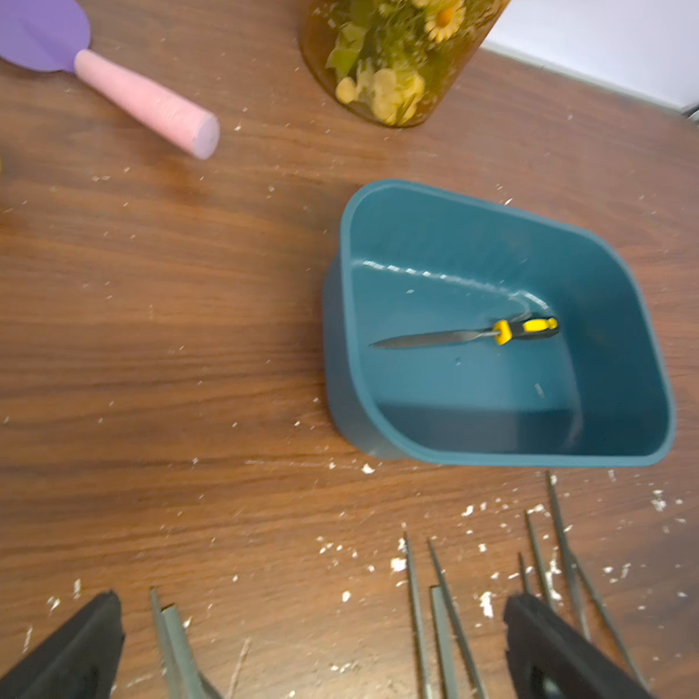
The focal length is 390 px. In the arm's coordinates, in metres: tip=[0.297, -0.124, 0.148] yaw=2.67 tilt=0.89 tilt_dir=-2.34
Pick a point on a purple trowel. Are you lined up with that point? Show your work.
Purple trowel: at (37, 32)
Spot straight below the gripper: (225, 569)
Error right in the image ≈ -0.148 m
Error up in the image ≈ 0.308 m
Image right, in the arm's axes = (cos(yaw), sin(yaw)) = (cos(2.67), sin(2.67)) = (-0.891, 0.454)
Image up, in the arm's axes = (-sin(yaw), cos(yaw)) = (-0.454, -0.891)
Move = error right × image right + error up × image up = -0.148 × (-0.891, 0.454) + 0.308 × (-0.454, -0.891) = (-0.008, -0.342) m
Target = tip + move = (0.297, -0.124) + (-0.008, -0.342) = (0.289, -0.466) m
Length of the move = √((-0.008)² + (-0.342)²) = 0.342 m
Lined up (within 0.02 m)? 0.342 ≥ 0.02, so no
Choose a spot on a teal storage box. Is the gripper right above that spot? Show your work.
Teal storage box: at (445, 260)
Spot straight below the gripper: (225, 569)
Error right in the image ≈ 0.148 m
Error up in the image ≈ 0.201 m
Image right, in the arm's axes = (cos(yaw), sin(yaw)) = (cos(2.67), sin(2.67)) = (-0.891, 0.454)
Image up, in the arm's axes = (-sin(yaw), cos(yaw)) = (-0.454, -0.891)
Move = error right × image right + error up × image up = 0.148 × (-0.891, 0.454) + 0.201 × (-0.454, -0.891) = (-0.223, -0.112) m
Target = tip + move = (0.297, -0.124) + (-0.223, -0.112) = (0.074, -0.236) m
Length of the move = √((-0.223)² + (-0.112)²) = 0.250 m
Lined up (within 0.02 m)? 0.250 ≥ 0.02, so no
